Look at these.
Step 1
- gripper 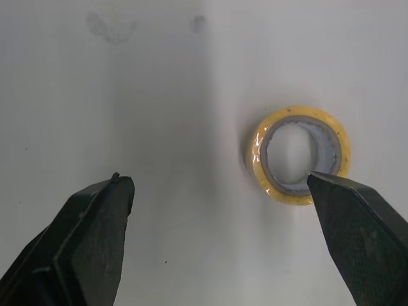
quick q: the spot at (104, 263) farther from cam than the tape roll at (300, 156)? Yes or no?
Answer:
no
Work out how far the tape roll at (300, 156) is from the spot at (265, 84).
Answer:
approximately 4.0 cm
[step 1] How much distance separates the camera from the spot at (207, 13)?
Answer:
approximately 12.2 cm
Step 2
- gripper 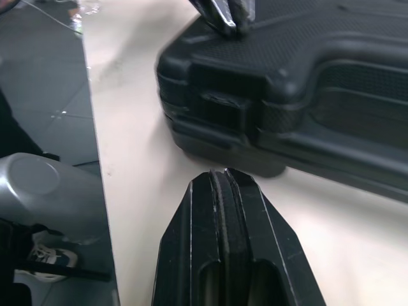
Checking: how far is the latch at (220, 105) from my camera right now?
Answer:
approximately 11.5 cm
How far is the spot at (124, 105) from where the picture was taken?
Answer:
approximately 19.2 cm
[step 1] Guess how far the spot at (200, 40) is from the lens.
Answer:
approximately 12.3 cm
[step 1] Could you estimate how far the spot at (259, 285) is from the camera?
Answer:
approximately 12.6 cm
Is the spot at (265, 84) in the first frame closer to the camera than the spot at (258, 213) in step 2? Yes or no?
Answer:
no
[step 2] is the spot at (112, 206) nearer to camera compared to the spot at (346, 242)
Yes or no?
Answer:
no
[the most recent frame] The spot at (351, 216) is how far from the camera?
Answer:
approximately 11.8 cm
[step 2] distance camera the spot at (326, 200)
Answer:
approximately 12.4 cm
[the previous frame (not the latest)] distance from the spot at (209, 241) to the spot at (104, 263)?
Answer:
approximately 6.7 cm
